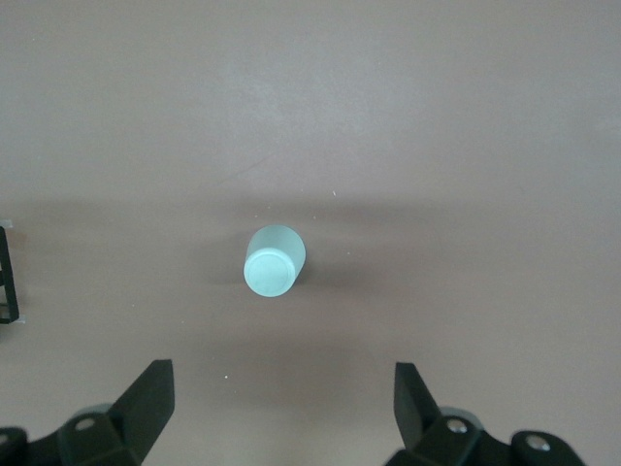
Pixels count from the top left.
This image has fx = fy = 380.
* **alignment offset from the tool axis to the light blue cup:** left by 25mm and up by 13mm
* **TCP to the light blue cup along tool axis:** 243mm
